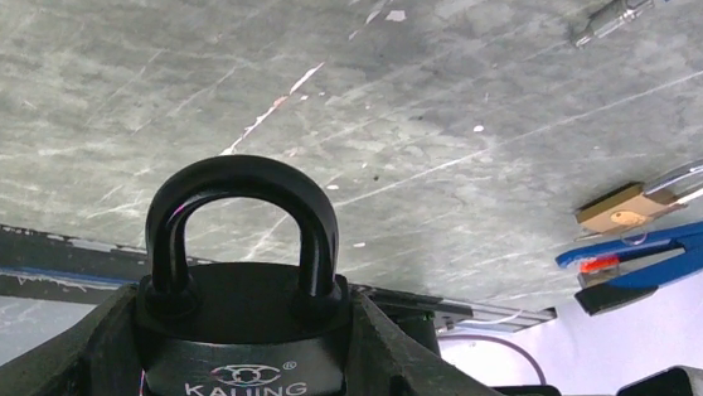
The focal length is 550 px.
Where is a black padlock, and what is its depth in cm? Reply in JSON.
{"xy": [242, 326], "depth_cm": 13.3}
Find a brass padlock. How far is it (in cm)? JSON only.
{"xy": [640, 201], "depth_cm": 40.5}
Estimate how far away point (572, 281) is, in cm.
63.5
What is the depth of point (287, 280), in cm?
14.7
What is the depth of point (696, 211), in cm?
47.5
